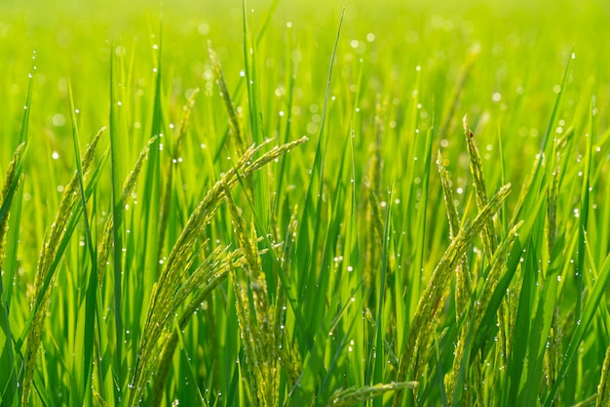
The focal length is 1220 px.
Question: what is distance of the dewy grass blade at [92, 260] to the camera
[A] 94.1 cm [B] 62.0 cm
Answer: [A] 94.1 cm

Question: How far back from the lens is the drooping rice panicle at [185, 255]?
[A] 191.3 cm [B] 84.6 cm [C] 127.3 cm [D] 56.3 cm
Answer: [B] 84.6 cm

Question: Estimate depth: point [505, 312].
[A] 134.2 cm [B] 94.7 cm
Answer: [B] 94.7 cm

Question: what depth is point [152, 171] at
[A] 51.9 cm [B] 111.7 cm
Answer: [B] 111.7 cm

Question: What is the true 3D distance from the drooping rice panicle at [185, 255] to the dewy grass blade at [92, 260]?
[A] 12.5 cm [B] 17.8 cm [C] 8.8 cm
Answer: [A] 12.5 cm

